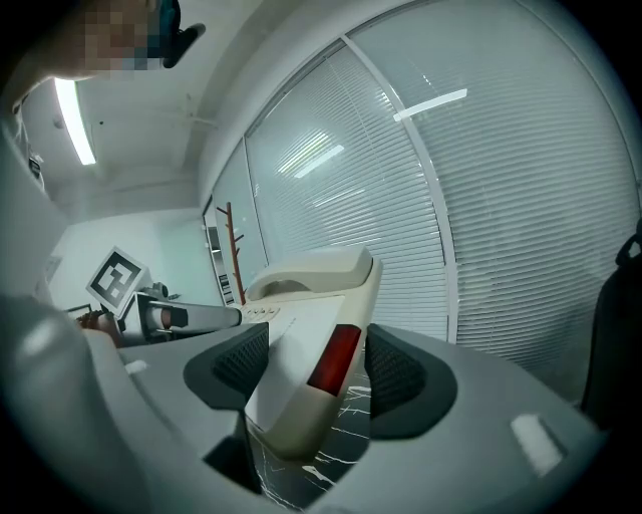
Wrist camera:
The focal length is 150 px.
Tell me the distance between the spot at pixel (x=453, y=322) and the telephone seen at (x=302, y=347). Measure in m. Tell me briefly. roughly 0.614 metres
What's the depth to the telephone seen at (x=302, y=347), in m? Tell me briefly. Around 0.088 metres.
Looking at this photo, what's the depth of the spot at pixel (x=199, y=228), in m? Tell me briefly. 2.500 metres from the camera.
